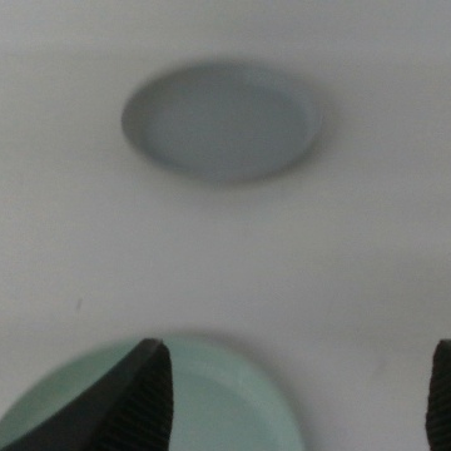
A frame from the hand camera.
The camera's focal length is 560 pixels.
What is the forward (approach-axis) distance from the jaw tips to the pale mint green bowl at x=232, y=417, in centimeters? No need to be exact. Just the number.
18
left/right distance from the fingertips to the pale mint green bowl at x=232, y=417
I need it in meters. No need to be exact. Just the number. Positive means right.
-0.03
